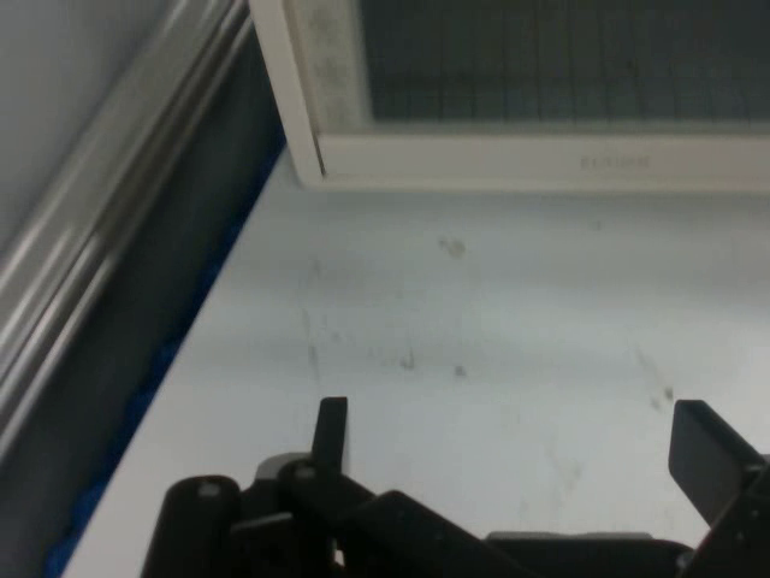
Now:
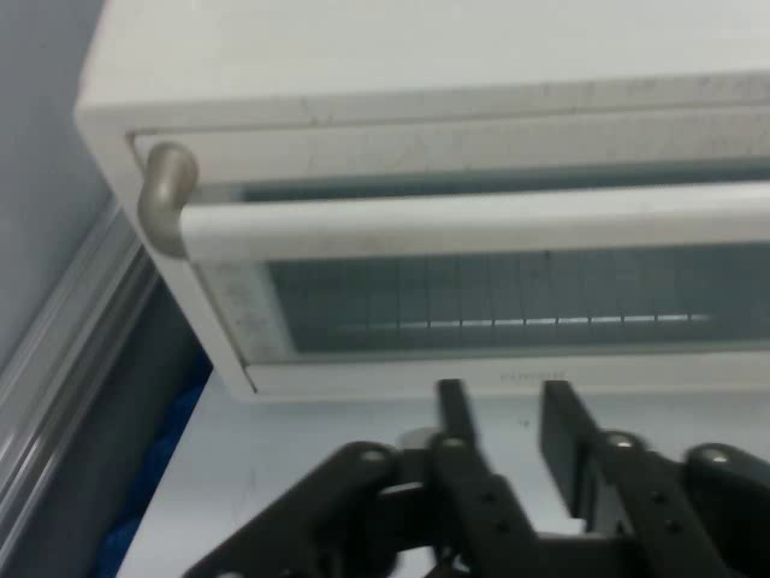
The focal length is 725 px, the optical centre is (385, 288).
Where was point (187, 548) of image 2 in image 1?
[249, 337]
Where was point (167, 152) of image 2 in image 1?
out of view
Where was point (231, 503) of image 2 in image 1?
[293, 298]
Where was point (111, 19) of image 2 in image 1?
out of view
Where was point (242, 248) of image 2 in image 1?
out of view
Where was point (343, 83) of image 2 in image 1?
out of view
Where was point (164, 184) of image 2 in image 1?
out of view
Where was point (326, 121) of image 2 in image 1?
out of view
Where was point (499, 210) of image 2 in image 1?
out of view
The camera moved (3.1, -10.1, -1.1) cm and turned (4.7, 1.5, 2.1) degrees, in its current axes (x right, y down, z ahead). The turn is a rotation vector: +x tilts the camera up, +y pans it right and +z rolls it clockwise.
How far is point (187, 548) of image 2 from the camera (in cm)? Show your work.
In image 1: (249, 337)
Lens distortion: small
Without the rotation = (249, 337) rotated by (-4.7, -1.5, -2.1) degrees = (231, 403)
Parallax in y = 403 - 548 = -145 px
Pixels from centre = 403 - 288 = 115 px
Depth = (focal length * move down - pixels from centre * move ahead) / parallax = (725 * (-10.1) - 115 * (-1.1)) / (-145) = (-7322.5 - (-126.5)) / (-145) = -7196 / (-145) = 49.6 cm
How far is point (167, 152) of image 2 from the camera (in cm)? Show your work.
In image 1: out of view, so can't triangulate
Depth: about 30.9 cm
